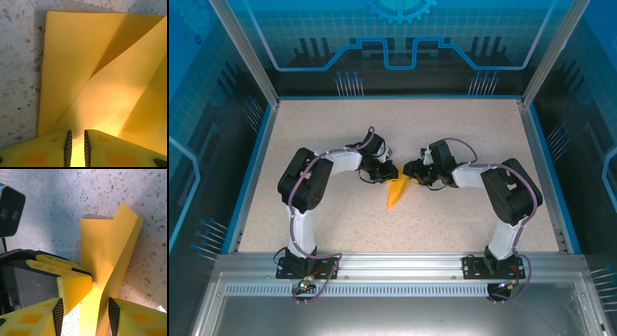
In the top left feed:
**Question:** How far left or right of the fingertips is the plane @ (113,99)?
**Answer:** right by 0.019 meters

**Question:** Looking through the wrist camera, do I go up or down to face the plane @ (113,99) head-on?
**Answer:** up

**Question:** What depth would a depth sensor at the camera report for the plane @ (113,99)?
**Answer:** approximately 0.099 meters

